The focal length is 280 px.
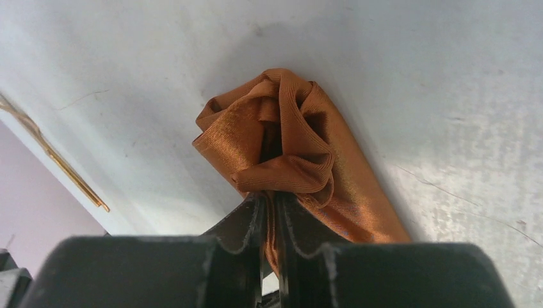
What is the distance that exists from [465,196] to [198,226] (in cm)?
24.5

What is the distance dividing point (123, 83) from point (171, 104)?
0.145 feet

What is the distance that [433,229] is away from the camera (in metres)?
0.133

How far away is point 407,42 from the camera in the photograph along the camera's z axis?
90mm

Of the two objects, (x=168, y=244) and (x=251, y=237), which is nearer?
(x=168, y=244)

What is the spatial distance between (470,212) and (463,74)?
0.063m

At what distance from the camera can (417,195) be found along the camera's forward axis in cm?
12.6

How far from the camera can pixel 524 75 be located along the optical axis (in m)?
0.081

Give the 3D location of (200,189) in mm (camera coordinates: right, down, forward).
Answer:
(-62, 30, 233)

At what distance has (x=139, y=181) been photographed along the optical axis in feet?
0.973

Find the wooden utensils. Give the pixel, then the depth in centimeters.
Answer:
(54, 157), 40.3 centimeters

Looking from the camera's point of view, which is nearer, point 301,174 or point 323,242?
point 323,242

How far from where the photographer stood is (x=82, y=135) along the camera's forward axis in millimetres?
298

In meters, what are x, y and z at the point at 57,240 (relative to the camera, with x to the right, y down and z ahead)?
(-0.460, 0.184, 0.581)

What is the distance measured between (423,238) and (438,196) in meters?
0.031

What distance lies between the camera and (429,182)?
4.66 inches

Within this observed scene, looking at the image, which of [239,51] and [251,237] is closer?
[251,237]

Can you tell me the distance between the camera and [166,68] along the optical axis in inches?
6.30
